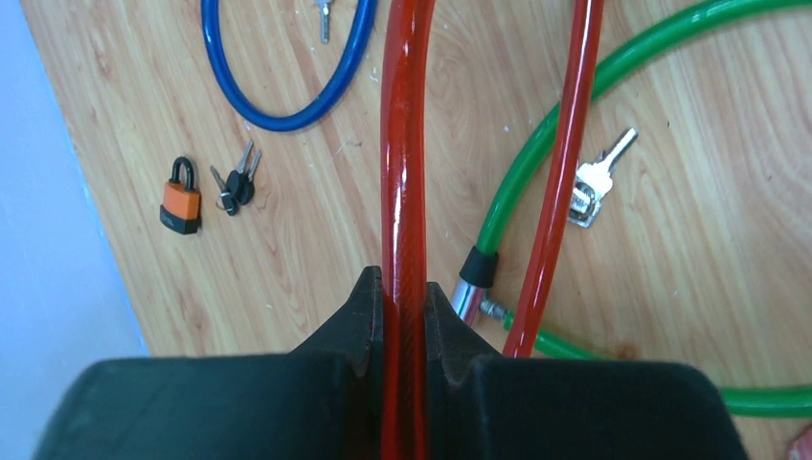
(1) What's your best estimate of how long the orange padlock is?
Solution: about 0.074m
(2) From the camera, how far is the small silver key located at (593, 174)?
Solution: about 0.213m
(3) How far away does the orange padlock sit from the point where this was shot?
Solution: about 0.401m
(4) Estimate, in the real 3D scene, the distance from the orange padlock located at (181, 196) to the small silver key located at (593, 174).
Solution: about 0.371m
